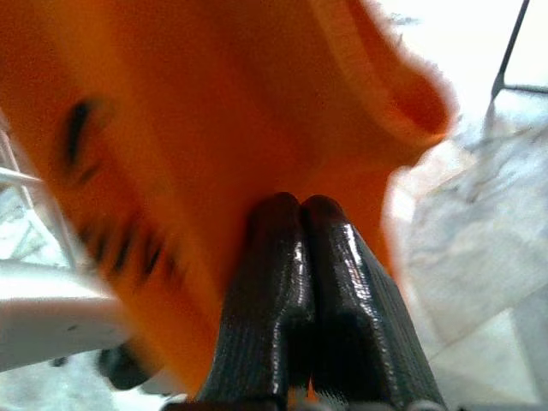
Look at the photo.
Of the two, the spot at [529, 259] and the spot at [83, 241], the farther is the spot at [529, 259].
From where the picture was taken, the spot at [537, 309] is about 66.3 cm away.
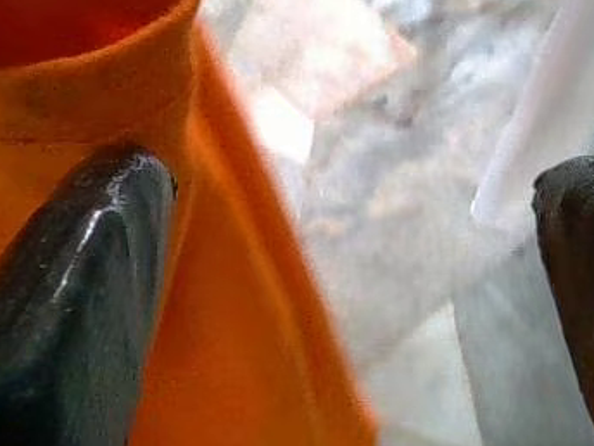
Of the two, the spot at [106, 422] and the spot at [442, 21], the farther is the spot at [442, 21].
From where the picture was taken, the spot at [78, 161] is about 8.8 cm away.
